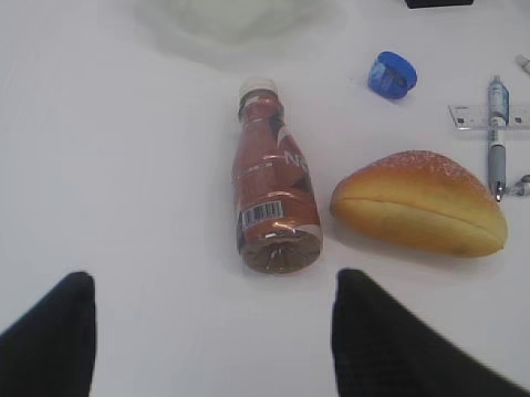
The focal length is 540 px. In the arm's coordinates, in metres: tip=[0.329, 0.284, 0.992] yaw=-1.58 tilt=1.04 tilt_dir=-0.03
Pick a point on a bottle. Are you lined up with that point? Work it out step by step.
Bottle: pixel (273, 195)
Spot straight below the gripper: below the picture
Gap right in the picture ≈ 0.049 m
Gap up in the picture ≈ 0.158 m
Picture right, in the arm's axes = (cos(yaw), sin(yaw)) = (cos(-1.58), sin(-1.58)) = (-0.009, -1.000)
Picture up, in the arm's axes = (-sin(yaw), cos(yaw)) = (1.000, -0.009)
Move = gap right × picture right + gap up × picture up = 0.049 × (-0.009, -1.000) + 0.158 × (1.000, -0.009) = (0.158, -0.050) m
Goal = tip + move = (0.329, 0.284) + (0.158, -0.050) = (0.487, 0.234) m
Distance to move = √(0.158² + (-0.050)²) = 0.166 m
Lined up (within 0.02 m)? 0.166 ≥ 0.02, so no
